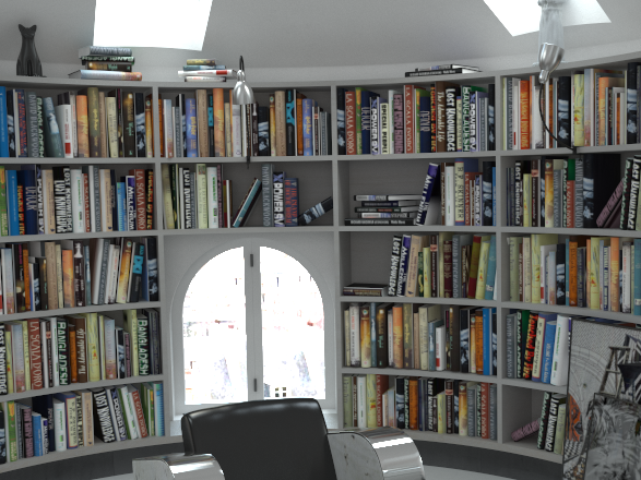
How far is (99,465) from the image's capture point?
5.09 metres

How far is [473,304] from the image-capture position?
492 cm

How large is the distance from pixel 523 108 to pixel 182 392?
8.46 feet

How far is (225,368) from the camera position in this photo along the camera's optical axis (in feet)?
99.7

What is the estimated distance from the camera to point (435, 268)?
16.6ft

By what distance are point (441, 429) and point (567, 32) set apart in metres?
2.14

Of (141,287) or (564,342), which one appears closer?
(564,342)

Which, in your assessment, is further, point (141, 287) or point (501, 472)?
point (141, 287)

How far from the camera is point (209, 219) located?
5.28m

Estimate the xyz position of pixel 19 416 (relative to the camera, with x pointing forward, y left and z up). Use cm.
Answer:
(488, 149, -87)

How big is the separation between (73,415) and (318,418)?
193 cm

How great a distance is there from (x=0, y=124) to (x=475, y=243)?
2409mm

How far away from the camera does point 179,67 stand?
5479 millimetres

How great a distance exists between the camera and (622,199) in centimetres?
425

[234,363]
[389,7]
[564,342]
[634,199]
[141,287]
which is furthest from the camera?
[234,363]

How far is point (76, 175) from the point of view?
5.04m

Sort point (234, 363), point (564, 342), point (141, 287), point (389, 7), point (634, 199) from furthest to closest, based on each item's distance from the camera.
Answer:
point (234, 363) > point (141, 287) > point (389, 7) > point (564, 342) > point (634, 199)

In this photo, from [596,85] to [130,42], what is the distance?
2464mm

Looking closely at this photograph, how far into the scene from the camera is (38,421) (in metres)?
4.91

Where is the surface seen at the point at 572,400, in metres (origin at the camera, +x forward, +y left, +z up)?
(4.46, -1.18, -0.75)

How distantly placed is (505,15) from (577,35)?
386 mm

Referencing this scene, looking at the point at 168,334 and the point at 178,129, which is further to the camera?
the point at 168,334

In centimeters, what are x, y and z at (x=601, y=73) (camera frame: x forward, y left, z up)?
(437, -128, 76)
